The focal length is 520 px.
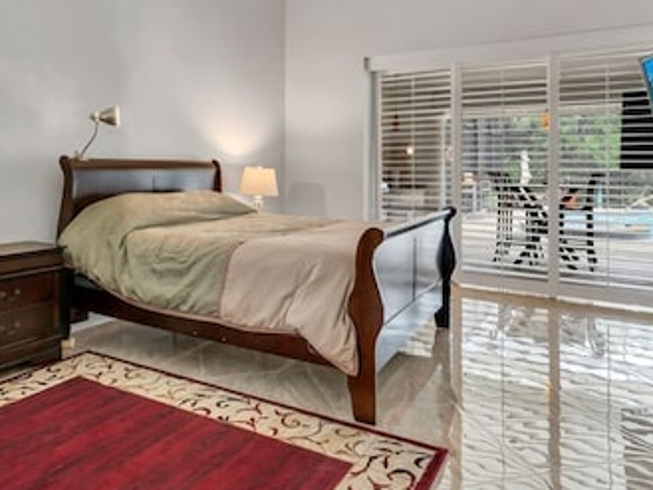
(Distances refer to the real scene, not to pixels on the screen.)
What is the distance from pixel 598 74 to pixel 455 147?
4.43 feet

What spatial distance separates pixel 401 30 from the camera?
512cm

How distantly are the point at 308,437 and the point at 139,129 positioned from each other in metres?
2.87

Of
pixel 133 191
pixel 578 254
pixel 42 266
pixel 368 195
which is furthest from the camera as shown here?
pixel 368 195

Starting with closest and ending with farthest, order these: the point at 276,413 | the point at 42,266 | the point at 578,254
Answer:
1. the point at 276,413
2. the point at 42,266
3. the point at 578,254

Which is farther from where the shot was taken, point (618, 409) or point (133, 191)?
point (133, 191)

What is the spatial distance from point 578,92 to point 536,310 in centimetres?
193

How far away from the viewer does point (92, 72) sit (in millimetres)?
3623

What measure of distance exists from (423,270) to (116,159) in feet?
7.97

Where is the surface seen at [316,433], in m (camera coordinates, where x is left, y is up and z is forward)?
(0.05, -0.81, 2.36)

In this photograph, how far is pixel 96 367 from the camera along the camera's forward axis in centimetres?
303

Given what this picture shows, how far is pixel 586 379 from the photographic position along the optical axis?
2995 millimetres

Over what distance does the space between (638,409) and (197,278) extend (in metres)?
2.30

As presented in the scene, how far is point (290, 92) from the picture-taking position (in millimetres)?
5786

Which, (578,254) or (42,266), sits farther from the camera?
(578,254)

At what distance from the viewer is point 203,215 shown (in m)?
3.79

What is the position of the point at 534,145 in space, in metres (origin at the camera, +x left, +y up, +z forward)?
(-1.89, 0.92, 4.68)

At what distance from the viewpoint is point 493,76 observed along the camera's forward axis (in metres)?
4.82

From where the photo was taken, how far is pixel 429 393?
2.80 m

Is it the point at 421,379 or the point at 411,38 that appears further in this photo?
the point at 411,38

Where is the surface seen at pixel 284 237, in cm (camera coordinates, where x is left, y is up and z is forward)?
(24, 6, 295)

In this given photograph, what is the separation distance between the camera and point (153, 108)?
13.7 ft

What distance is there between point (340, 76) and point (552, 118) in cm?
220
